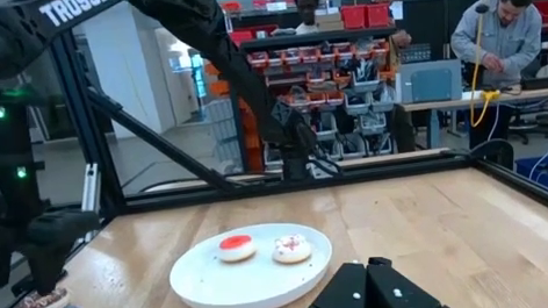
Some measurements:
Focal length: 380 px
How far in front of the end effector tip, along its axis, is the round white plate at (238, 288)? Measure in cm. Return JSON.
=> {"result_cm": 27.7}
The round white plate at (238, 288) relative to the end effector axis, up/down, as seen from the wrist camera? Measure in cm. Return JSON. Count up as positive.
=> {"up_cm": -18.6}
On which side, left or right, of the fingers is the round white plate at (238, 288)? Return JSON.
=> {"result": "left"}
